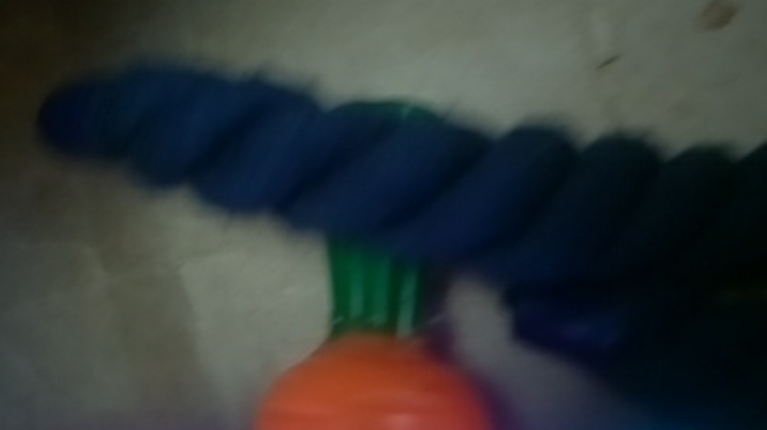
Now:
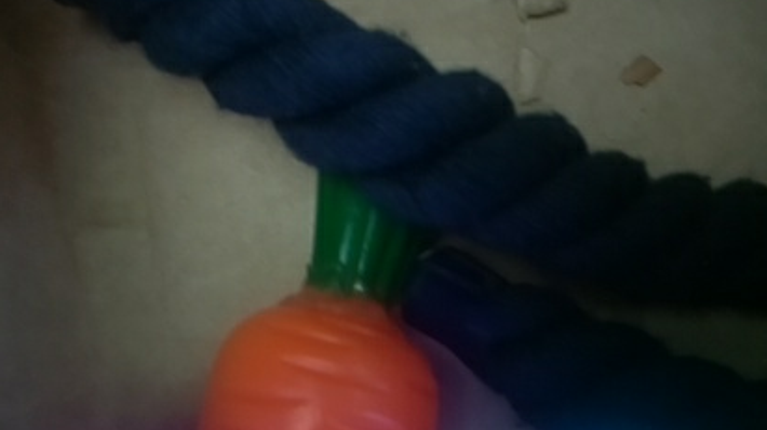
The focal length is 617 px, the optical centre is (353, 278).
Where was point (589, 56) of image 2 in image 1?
[659, 9]
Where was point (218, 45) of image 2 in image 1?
moved
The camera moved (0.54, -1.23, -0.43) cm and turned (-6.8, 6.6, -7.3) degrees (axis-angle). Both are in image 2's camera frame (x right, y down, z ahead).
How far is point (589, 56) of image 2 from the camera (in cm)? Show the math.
Same point in image 1: (659, 9)
Lens distortion: too large to triangulate
Estimated depth ≈ 10.3 cm
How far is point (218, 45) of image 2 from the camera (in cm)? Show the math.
Same point in image 1: it moved, so can't triangulate
Estimated depth ≈ 9.8 cm
